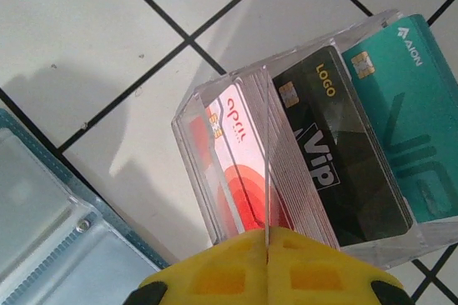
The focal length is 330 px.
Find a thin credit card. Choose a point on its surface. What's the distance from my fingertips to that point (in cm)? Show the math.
Where the fingertips would meet: pixel (265, 246), depth: about 9.3 cm
Thin credit card: pixel (355, 184), depth: about 14.4 cm
Forward = object depth - fingertip depth = 14.4 - 9.3 = 5.1 cm
Right of the fingertips: about 4.1 cm
Down from the fingertips: about -0.8 cm
Total distance = sqrt(forward^2 + right^2 + down^2) = sqrt(5.1^2 + 4.1^2 + (-0.8)^2) = 6.6 cm
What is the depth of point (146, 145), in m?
0.188
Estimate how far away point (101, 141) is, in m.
0.186
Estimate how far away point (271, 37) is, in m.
0.209
